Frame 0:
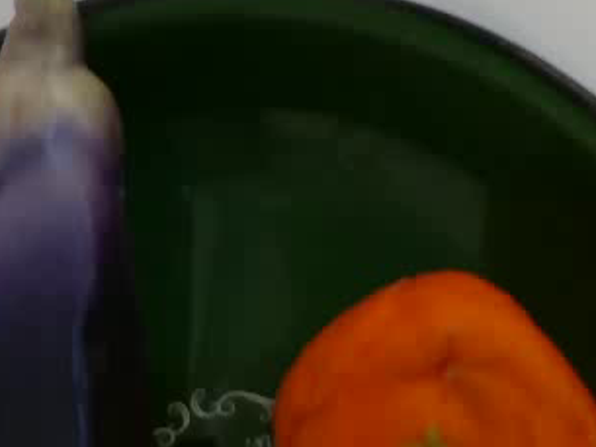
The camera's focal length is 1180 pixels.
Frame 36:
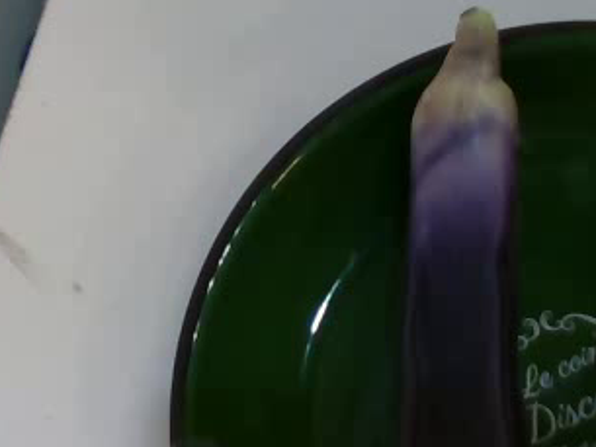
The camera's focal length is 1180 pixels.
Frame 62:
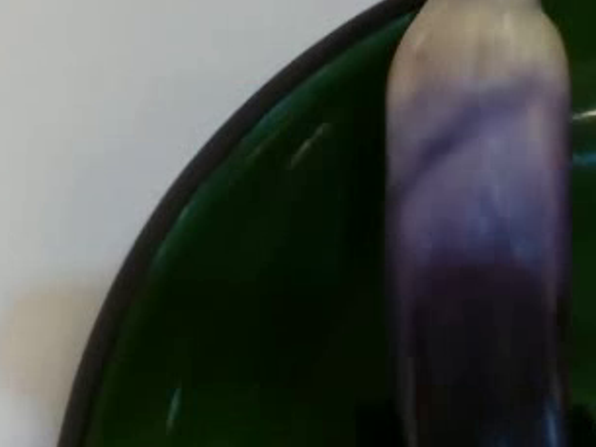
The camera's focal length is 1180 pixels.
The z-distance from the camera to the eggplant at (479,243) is 15.8 centimeters.
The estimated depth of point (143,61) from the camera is 25.0 centimeters.
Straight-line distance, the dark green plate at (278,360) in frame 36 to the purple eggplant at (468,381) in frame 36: 6.8 centimeters.
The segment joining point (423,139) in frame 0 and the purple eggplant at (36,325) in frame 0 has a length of 8.6 centimeters.
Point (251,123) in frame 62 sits 21.2 centimeters from the camera.
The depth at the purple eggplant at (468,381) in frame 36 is 32.1 centimeters.
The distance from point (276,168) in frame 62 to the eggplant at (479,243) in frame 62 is 6.5 centimeters.
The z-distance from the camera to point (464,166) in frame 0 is 24.0 centimeters.
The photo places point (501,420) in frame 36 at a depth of 31.9 centimeters.
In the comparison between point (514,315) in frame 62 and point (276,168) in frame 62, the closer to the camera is point (514,315) in frame 62.
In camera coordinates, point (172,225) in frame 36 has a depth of 39.4 centimeters.
